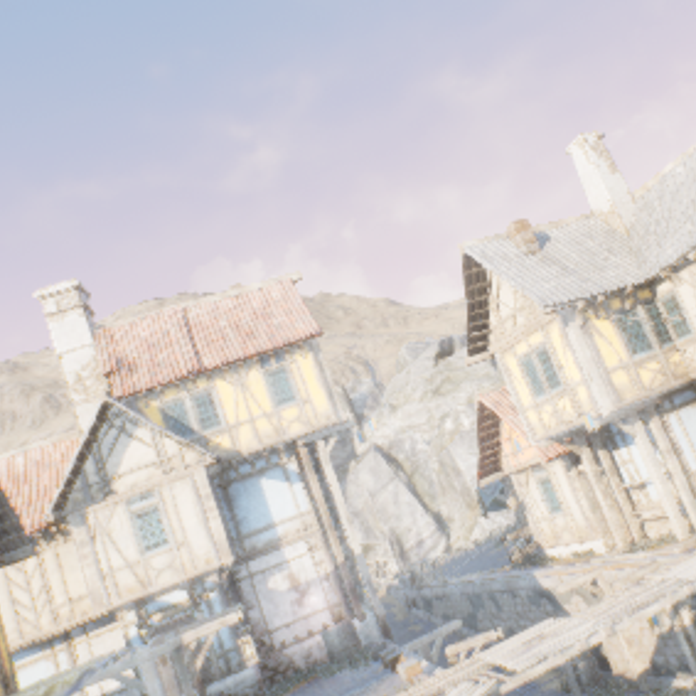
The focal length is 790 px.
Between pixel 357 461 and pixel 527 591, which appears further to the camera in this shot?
pixel 357 461

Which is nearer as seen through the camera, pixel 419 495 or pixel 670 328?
pixel 670 328

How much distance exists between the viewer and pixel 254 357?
26.1 metres

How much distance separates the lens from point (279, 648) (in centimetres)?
2490

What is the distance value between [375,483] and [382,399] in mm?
8309

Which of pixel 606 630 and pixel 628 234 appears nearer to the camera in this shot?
pixel 606 630

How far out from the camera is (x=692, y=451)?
2094cm

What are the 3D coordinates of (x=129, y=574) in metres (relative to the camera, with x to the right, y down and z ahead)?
(-6.24, 6.60, 24.15)

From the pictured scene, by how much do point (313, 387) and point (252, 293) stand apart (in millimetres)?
4733

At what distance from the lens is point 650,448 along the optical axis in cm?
2054

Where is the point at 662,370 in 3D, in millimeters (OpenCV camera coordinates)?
(8682, 618, 20755)

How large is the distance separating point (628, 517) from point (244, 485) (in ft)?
39.5

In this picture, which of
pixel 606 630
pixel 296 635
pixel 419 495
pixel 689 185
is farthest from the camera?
pixel 419 495

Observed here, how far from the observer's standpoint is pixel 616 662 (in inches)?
882

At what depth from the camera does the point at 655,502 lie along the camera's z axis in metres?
22.2

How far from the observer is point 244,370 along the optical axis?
2627cm

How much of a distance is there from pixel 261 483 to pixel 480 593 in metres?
9.68

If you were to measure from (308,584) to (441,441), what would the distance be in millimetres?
38117

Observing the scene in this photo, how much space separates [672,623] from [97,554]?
16.2 metres

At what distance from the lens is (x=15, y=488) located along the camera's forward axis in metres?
26.8

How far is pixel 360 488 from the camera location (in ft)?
208

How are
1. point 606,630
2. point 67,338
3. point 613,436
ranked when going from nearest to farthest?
point 606,630
point 613,436
point 67,338

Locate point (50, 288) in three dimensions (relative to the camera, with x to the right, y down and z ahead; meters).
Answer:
(-9.93, -2.03, 28.02)
